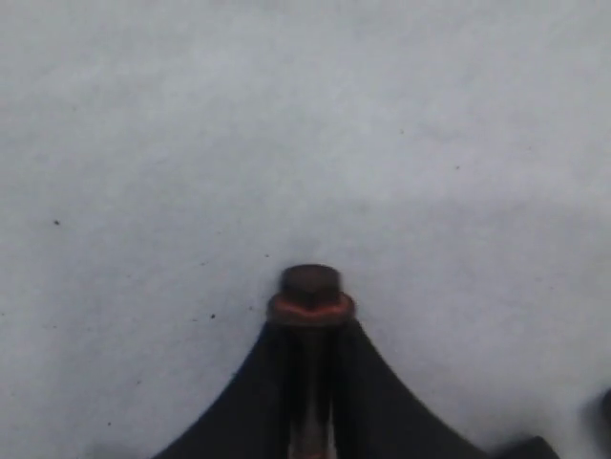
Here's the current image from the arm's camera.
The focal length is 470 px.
<question>Give me the depth of point x=190, y=295. Report lengths in inches. Format: JSON</question>
<answer>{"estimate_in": 4.6}</answer>
<question>Please tell me the depth of point x=414, y=328 as seen from the camera. Report lengths in inches. Format: JSON</question>
<answer>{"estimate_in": 4.7}</answer>
<question>Report the depth value at point x=302, y=298. Report lengths in inches. Format: JSON</question>
<answer>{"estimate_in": 4.2}</answer>
<question>Is distance camera to point x=59, y=238 smaller than 10 inches? Format: JSON</question>
<answer>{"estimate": true}</answer>
<question>What distance is point x=118, y=109 from the camera at, in inches? Format: JSON</question>
<answer>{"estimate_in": 4.2}</answer>
<question>What distance is point x=57, y=244 from the camera at, in inches? Format: JSON</question>
<answer>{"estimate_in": 4.4}</answer>
<question>For the log: distance between point x=302, y=298 and point x=247, y=257, in inches? Format: JSON</question>
<answer>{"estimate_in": 0.7}</answer>
